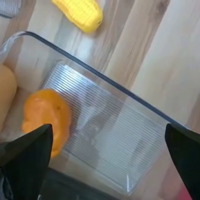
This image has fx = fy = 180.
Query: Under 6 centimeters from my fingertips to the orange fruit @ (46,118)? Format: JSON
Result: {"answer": false}
